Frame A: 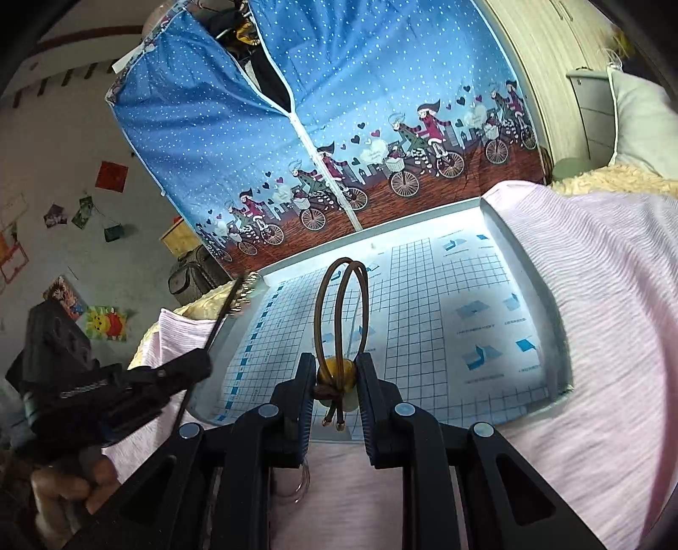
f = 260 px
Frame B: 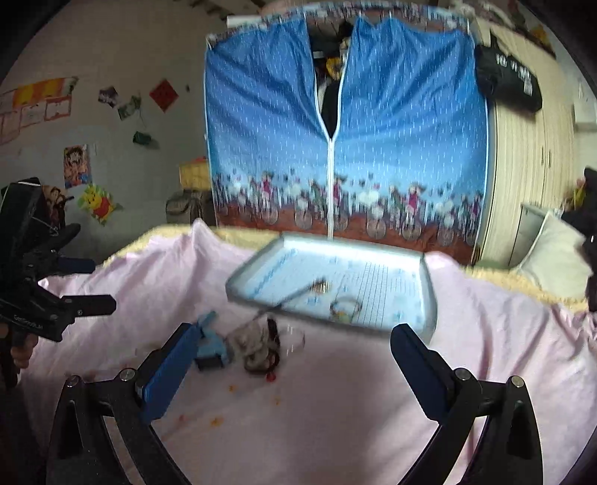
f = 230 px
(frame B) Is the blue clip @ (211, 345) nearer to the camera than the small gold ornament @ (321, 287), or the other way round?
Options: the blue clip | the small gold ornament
the blue clip

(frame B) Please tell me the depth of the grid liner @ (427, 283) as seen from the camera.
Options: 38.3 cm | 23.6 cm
38.3 cm

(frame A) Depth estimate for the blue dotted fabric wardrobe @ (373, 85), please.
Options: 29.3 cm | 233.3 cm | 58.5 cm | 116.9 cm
58.5 cm

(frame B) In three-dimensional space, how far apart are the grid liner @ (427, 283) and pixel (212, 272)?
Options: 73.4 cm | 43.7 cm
43.7 cm

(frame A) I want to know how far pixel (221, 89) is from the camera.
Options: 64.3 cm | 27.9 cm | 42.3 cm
64.3 cm

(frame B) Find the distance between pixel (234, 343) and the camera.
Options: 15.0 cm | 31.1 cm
31.1 cm

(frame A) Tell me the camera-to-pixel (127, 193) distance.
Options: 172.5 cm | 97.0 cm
172.5 cm

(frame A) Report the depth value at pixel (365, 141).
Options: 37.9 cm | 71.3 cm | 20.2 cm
71.3 cm

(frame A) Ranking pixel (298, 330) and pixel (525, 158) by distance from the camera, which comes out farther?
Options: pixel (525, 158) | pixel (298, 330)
pixel (525, 158)

